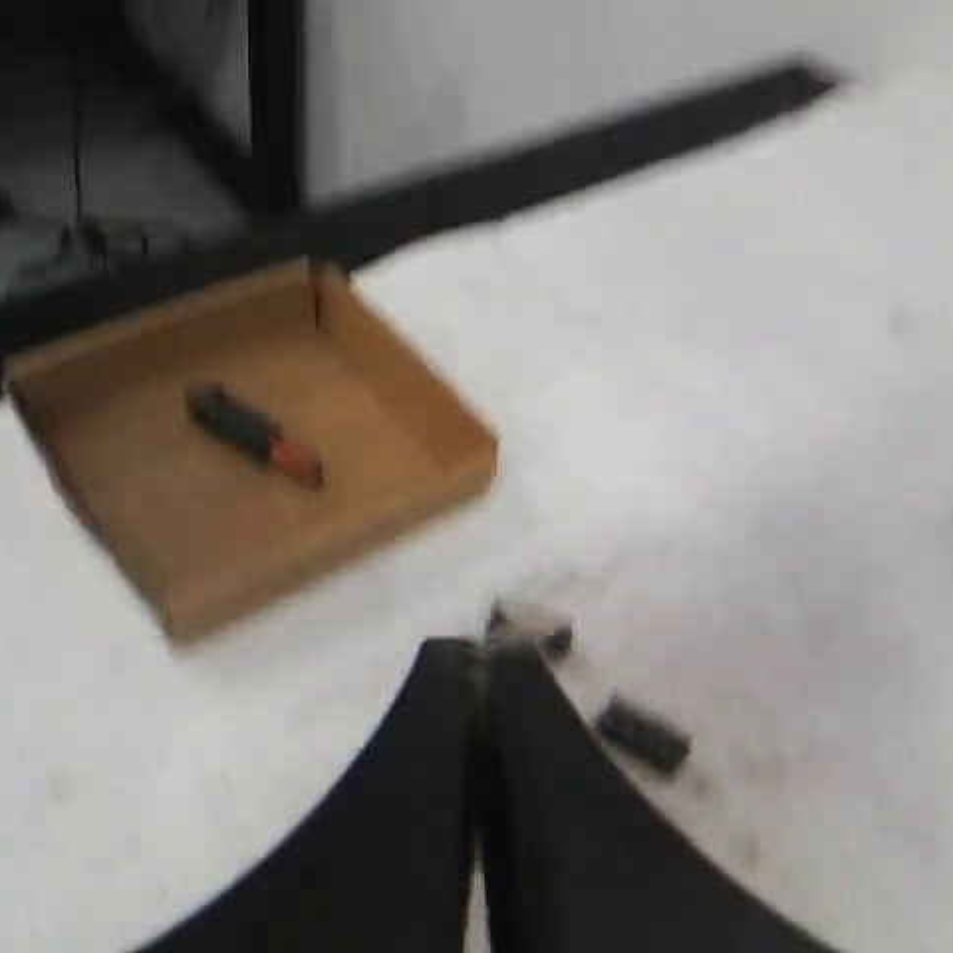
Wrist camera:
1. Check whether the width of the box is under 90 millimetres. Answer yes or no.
No.
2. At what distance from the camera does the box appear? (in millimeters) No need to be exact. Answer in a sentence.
Seen from the camera, the box lies at a depth of 394 millimetres.
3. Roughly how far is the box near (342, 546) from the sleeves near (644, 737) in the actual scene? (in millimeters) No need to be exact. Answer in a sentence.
The direct distance between the box and the sleeves works out to 137 millimetres.
